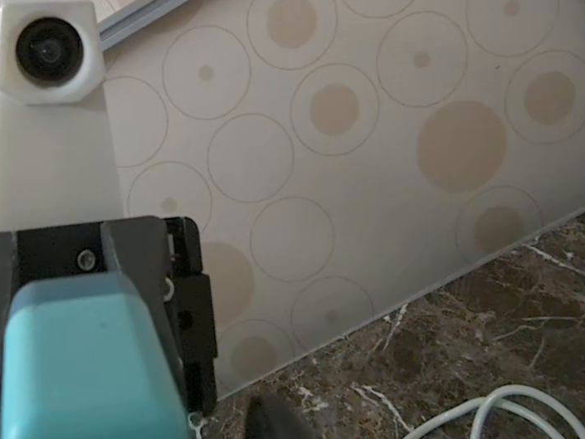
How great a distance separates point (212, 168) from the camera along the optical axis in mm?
679

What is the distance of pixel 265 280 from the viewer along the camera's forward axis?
745mm

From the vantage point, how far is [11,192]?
0.177 m

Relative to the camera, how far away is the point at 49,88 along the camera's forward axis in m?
0.166

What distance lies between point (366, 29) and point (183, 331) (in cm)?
54.3

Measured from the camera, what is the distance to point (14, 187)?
0.581 ft

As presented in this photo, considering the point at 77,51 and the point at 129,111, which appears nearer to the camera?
the point at 77,51

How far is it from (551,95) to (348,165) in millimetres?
242

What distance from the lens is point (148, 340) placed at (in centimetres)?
9.2

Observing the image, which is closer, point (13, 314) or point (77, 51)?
point (13, 314)

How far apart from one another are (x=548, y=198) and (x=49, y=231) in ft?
2.374

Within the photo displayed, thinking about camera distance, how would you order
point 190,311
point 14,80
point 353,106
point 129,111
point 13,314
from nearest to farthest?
point 13,314, point 14,80, point 190,311, point 129,111, point 353,106

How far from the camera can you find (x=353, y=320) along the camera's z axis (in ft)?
2.592

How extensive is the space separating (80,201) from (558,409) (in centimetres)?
43.0

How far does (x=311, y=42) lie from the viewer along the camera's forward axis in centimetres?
65.9

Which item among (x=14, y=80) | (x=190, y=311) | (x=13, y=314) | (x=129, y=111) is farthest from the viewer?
(x=129, y=111)

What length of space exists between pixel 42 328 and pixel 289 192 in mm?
626

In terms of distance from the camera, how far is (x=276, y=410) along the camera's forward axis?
0.315 feet

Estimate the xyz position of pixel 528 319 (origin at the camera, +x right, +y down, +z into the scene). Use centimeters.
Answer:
(20.7, 7.9, 63.8)

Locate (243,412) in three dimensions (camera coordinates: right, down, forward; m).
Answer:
(-0.062, 0.196, 0.679)

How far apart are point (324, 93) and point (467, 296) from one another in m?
0.250

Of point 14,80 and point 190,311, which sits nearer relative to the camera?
point 14,80

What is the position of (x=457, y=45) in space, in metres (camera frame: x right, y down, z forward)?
(0.182, -0.192, 0.702)
